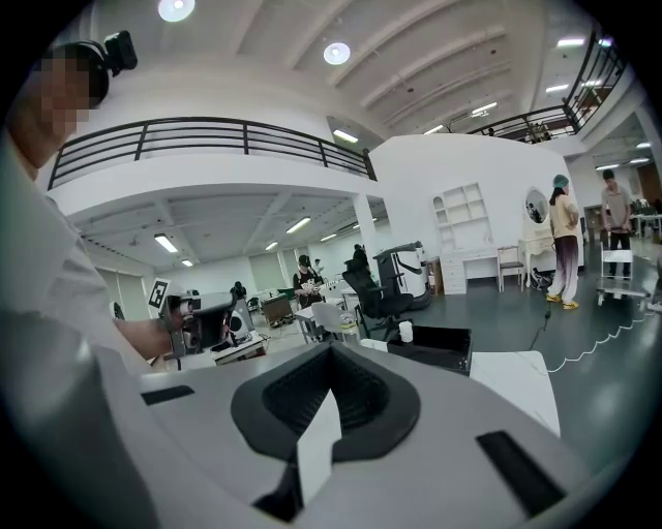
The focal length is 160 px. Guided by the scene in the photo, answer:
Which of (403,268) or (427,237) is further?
(427,237)

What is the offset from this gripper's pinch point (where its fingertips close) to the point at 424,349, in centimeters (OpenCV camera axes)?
(24.8, 17.1, 23.8)

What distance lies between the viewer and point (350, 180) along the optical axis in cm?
278.6

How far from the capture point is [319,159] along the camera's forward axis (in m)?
2.589

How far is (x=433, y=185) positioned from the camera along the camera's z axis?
8.299 ft

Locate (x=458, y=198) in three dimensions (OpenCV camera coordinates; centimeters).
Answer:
(226.5, -118.5, 222.8)

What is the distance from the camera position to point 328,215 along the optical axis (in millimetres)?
4496

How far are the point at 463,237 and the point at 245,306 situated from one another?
16.554 ft

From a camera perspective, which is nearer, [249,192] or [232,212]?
[249,192]

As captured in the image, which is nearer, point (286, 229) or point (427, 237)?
point (427, 237)

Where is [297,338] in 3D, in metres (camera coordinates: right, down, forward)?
(-0.707, 1.483, 2.920)

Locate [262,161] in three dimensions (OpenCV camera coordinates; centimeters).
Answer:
(-93.6, -137.3, 175.0)

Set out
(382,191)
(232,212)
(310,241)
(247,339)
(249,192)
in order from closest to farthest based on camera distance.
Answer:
(247,339), (249,192), (232,212), (382,191), (310,241)

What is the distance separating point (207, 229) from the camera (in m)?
2.900

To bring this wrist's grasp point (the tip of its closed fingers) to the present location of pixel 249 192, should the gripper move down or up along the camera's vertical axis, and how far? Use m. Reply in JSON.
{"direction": "up", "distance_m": 1.219}

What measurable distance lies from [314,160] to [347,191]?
87.5 cm

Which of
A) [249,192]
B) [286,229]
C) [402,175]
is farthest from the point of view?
[286,229]

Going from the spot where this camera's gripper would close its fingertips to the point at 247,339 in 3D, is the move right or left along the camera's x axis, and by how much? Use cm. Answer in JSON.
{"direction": "left", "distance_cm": 92.9}

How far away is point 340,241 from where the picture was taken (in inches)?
253.79

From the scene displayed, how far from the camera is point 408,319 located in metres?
1.904

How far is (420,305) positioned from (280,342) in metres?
2.697

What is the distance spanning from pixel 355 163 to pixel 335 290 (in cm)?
377.5

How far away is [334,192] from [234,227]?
2545 millimetres

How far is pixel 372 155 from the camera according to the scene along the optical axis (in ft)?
11.073

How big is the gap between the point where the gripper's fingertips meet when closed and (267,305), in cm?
450.5

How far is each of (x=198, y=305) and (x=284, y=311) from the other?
14.474 ft

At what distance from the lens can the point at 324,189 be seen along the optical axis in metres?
2.445
